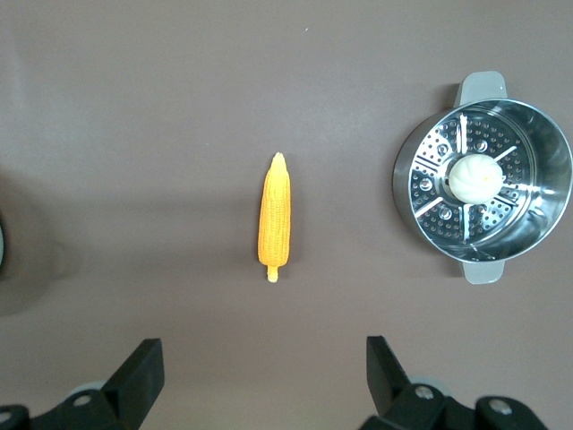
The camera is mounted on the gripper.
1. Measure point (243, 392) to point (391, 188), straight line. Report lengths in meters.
0.450 meters
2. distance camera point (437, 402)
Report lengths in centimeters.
10.0 centimeters
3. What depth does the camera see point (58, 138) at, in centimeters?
55.2 centimeters
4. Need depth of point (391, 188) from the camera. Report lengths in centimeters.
56.6 centimeters
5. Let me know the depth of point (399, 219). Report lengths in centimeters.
57.4 centimeters
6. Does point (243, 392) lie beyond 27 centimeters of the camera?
yes
